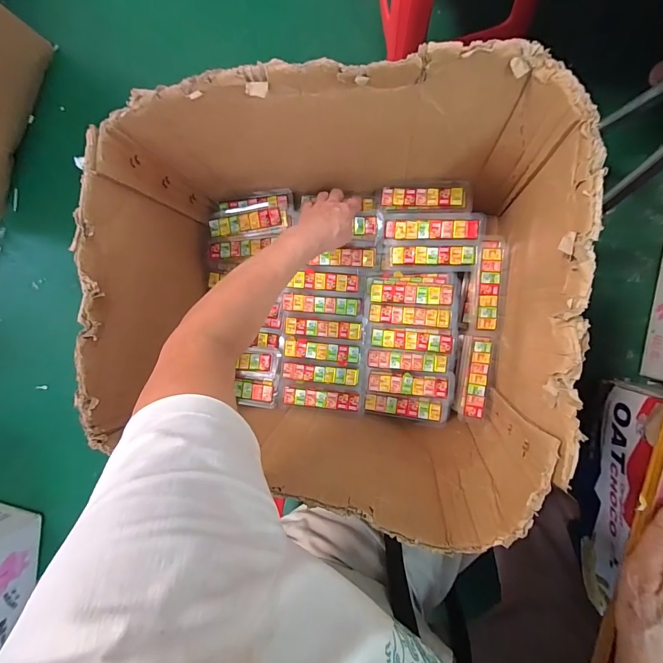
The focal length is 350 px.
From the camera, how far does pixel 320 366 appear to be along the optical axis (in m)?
0.573

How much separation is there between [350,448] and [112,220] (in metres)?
0.407

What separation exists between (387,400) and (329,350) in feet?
0.407

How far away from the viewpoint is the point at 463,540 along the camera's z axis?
34.6cm

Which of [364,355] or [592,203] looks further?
[364,355]

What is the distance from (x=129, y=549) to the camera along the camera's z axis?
0.532 ft

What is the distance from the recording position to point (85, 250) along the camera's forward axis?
0.381 m

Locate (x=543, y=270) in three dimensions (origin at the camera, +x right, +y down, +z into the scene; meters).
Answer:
(0.230, -0.066, 0.382)

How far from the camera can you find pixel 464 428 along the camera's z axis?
55.8cm

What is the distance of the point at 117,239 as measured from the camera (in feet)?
1.374

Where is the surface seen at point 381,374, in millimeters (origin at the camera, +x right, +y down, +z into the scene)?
(81, 69, 564)

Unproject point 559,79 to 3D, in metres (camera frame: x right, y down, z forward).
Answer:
(0.202, -0.223, 0.313)

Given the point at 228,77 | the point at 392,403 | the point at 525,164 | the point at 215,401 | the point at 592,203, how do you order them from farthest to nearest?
the point at 392,403 > the point at 525,164 > the point at 228,77 > the point at 592,203 > the point at 215,401

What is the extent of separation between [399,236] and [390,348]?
0.571 ft

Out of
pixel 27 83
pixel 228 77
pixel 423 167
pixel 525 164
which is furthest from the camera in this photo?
pixel 27 83

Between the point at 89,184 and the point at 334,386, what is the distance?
16.16 inches

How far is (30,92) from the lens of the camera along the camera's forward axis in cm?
108.7

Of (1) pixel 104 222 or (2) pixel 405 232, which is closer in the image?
(1) pixel 104 222

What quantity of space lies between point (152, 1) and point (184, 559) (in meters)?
1.474

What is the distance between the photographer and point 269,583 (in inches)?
7.50

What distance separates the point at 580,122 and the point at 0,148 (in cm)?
149.2

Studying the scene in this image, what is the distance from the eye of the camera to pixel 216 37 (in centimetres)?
103.3
